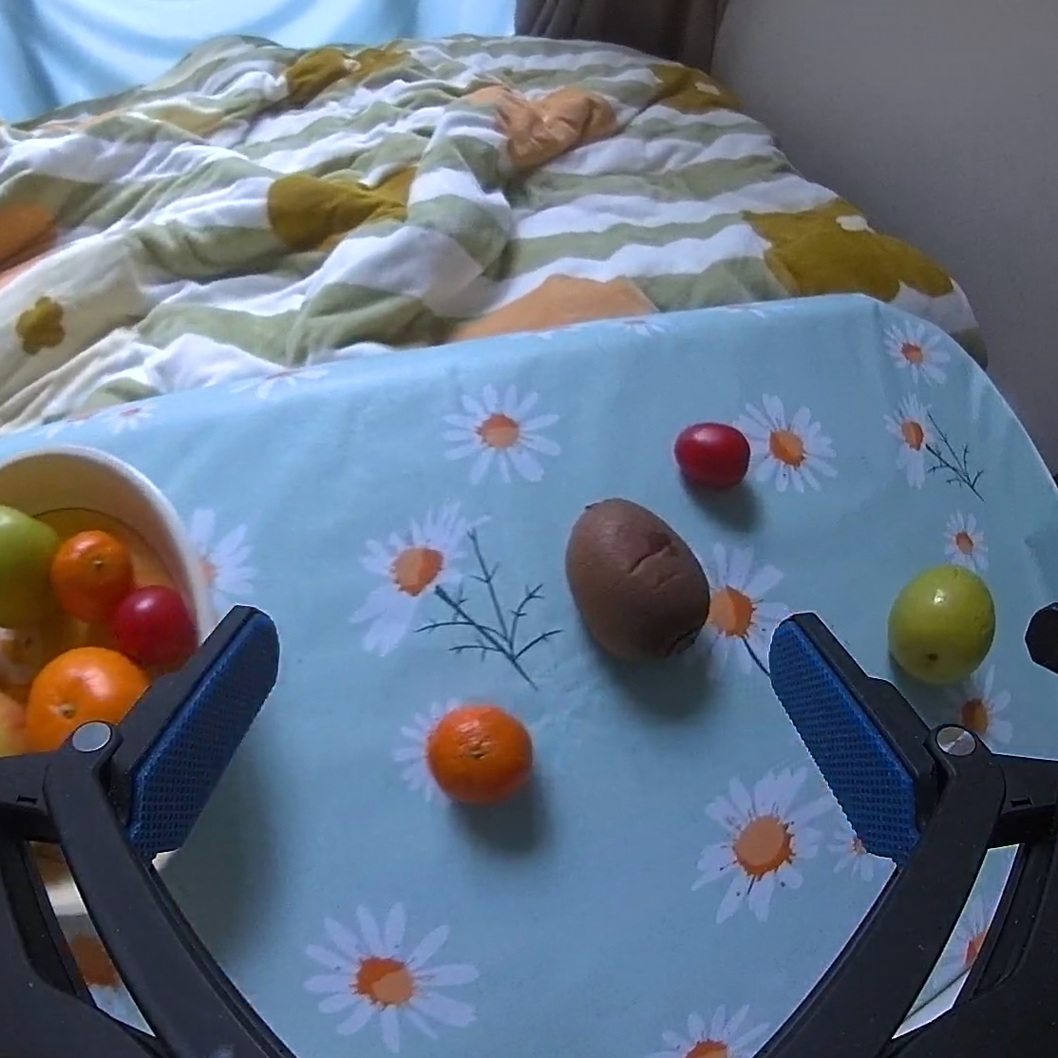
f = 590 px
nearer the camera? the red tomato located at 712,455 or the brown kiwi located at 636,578 The brown kiwi.
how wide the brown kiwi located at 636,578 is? 4.8 centimetres.
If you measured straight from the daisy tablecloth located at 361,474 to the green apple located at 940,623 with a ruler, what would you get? 25.9 centimetres.
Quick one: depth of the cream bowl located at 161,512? 19.2 centimetres.
